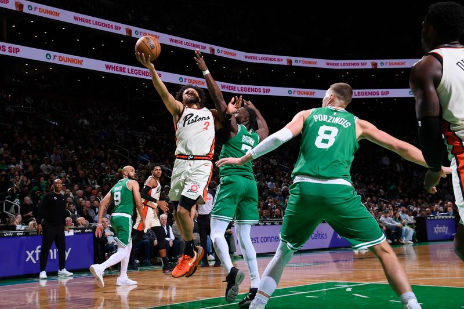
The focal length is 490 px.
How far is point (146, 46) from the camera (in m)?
5.682
